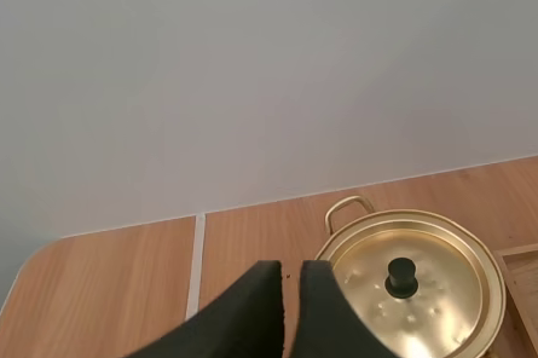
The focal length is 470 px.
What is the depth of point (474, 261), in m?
0.420
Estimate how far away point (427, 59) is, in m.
0.495
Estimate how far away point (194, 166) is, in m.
0.546
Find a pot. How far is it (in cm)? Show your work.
Position in the image: (422, 283)
Endpoints: (325, 221), (496, 335)
Apparent span = sqrt((496 - 325)**2 + (335 - 221)**2) = 206 px
True span ~ 18.3 cm
Depth = focal length * true span / apparent span = 470 * 18.3 / 206 = 41.8 cm
